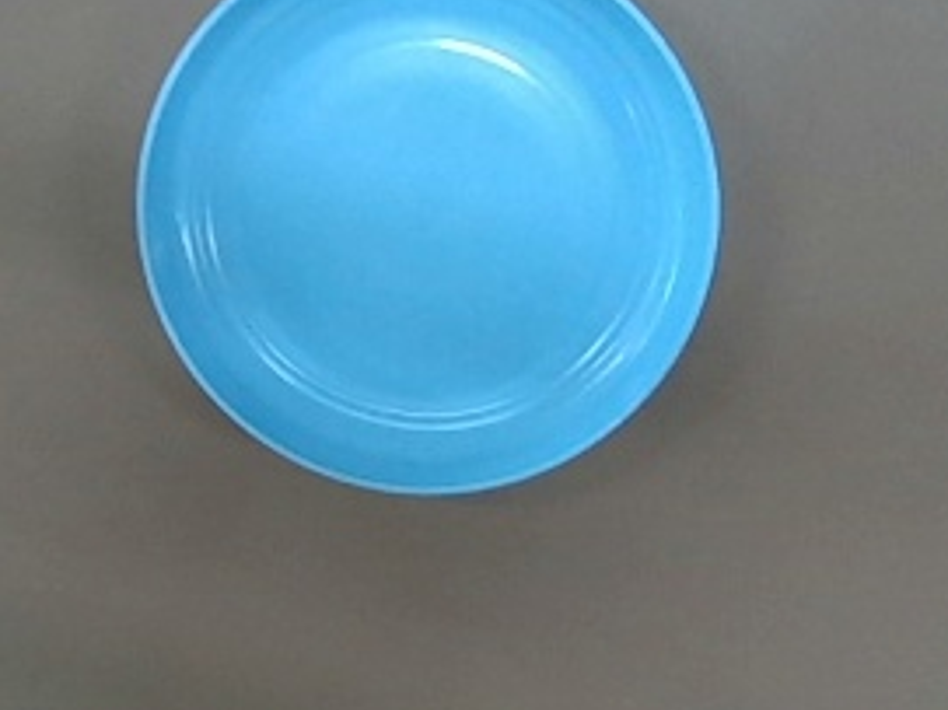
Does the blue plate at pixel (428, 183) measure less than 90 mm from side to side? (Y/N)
N

